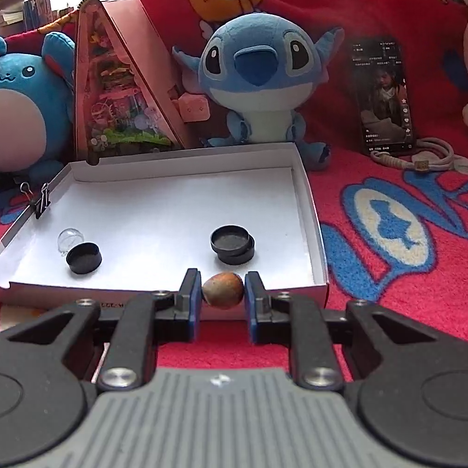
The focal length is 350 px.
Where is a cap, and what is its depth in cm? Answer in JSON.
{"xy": [232, 243], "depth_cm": 29.6}
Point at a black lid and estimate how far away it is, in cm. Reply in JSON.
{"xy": [84, 258], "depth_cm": 30.5}
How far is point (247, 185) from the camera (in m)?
0.395
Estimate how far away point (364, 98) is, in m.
0.433
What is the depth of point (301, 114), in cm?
46.9
